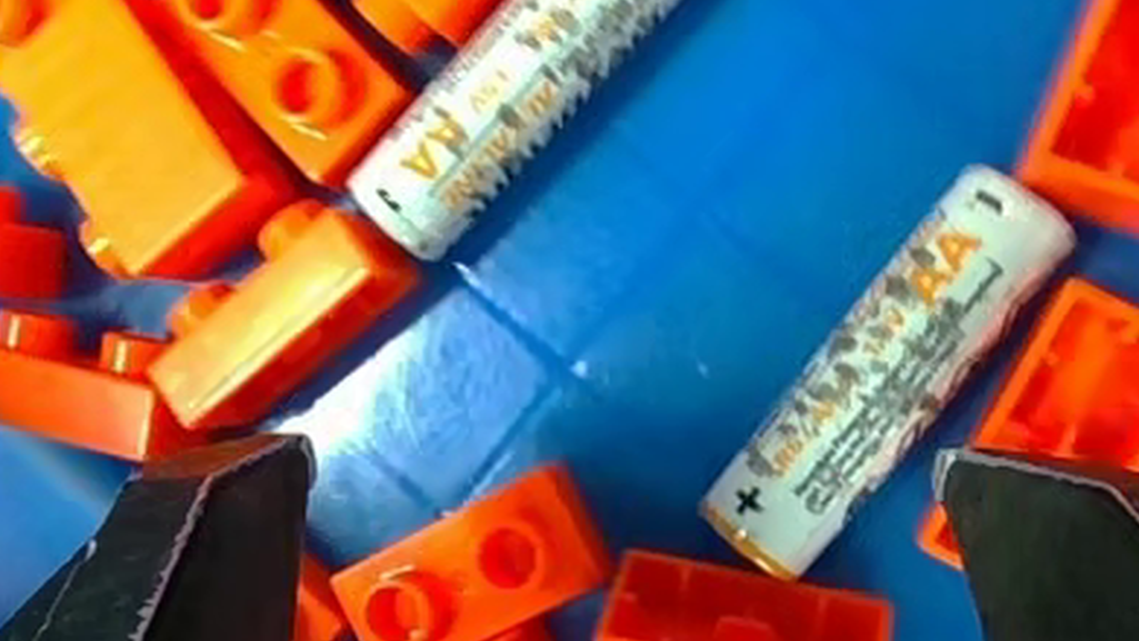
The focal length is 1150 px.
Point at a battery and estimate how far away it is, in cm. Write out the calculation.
Position in the image: (991, 243)
Edges: (739, 553), (1031, 193)
Apparent size = sqrt((1031 - 739)^2 + (553 - 193)^2) = 464 px
Real size ≈ 4.8 cm
Distance = focal length * real size / apparent size = 1150 * 4.8 / 464 = 11.9 cm
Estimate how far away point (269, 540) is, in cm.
9.2
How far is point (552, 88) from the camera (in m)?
0.127
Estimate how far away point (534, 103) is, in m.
0.127
